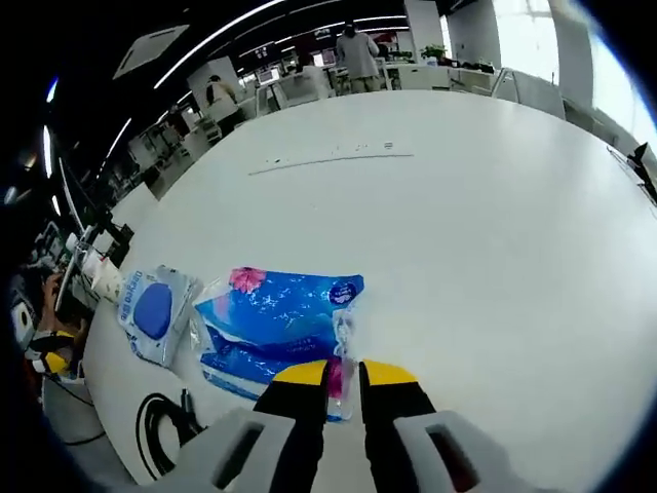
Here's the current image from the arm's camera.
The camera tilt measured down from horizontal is 47°.
